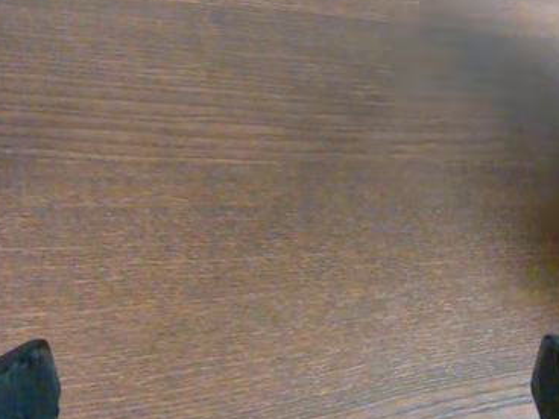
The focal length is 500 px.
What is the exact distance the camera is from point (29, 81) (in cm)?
25.6

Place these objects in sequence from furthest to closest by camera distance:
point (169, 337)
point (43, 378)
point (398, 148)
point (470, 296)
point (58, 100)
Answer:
point (398, 148) > point (470, 296) > point (58, 100) > point (169, 337) > point (43, 378)

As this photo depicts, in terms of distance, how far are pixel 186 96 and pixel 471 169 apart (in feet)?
0.593

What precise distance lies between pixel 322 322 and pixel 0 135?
0.184m

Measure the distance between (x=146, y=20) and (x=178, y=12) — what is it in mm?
20

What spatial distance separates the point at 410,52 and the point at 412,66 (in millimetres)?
11

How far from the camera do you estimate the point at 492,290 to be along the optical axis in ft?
0.929

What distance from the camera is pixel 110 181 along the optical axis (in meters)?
0.250

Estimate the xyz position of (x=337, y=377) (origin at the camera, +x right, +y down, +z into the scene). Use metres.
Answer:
(0.029, 0.083, 0.246)

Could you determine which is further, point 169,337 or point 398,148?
point 398,148

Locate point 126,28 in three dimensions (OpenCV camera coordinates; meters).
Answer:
(-0.087, -0.103, 0.280)

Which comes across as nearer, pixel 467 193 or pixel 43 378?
pixel 43 378

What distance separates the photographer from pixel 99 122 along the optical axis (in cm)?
25.8

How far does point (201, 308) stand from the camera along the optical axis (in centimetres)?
24.1

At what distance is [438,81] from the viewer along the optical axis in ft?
1.061

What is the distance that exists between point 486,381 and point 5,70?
302 millimetres

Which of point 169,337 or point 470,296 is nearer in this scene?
point 169,337

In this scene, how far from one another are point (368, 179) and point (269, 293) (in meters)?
0.089

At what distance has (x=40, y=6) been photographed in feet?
0.888

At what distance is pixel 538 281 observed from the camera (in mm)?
293

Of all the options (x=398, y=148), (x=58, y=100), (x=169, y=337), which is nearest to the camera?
(x=169, y=337)

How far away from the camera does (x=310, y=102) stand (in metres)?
0.294

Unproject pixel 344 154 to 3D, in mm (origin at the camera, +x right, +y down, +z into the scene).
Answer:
(38, -33, 288)
